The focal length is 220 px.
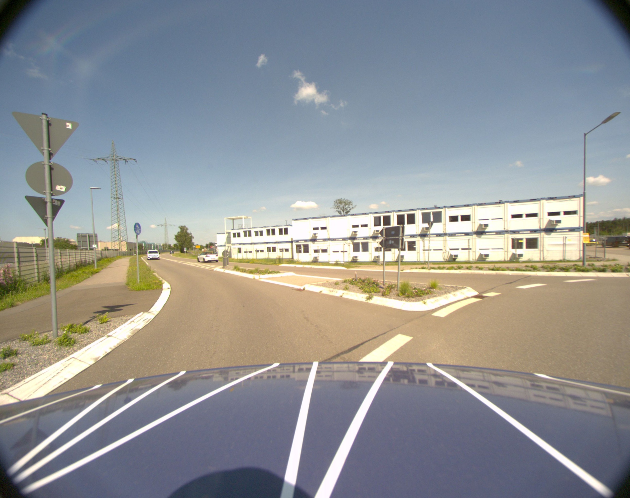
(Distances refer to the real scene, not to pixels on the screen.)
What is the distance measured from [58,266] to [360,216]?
24.7 m

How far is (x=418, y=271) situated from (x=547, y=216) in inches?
619

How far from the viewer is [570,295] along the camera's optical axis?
6.59m

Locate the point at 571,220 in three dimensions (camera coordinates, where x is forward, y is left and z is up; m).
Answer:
(18.53, -21.40, 2.58)

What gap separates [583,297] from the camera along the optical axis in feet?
21.2

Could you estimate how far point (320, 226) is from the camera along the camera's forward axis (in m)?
27.0

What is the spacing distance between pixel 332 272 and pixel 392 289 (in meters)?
7.98

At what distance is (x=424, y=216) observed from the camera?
27981mm

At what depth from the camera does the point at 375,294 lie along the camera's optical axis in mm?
6897

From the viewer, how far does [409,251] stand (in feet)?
76.8

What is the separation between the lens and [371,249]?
2479 cm

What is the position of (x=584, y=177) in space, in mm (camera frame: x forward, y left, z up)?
(13608, -16481, 4515)

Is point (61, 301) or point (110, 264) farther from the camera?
point (110, 264)

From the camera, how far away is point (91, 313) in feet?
20.3

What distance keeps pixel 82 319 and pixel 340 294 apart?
22.6ft

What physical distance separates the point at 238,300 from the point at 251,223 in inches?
1610

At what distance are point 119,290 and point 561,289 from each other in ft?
57.6

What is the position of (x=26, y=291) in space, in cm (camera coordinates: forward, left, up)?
(889, 1164, -160)

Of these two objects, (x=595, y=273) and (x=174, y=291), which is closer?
(x=174, y=291)

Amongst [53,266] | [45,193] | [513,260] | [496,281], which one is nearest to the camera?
[45,193]

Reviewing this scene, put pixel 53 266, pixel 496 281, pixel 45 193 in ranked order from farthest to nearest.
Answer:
pixel 53 266 > pixel 496 281 > pixel 45 193

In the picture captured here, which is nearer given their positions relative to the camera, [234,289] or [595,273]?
[234,289]

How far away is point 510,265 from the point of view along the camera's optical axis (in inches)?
645
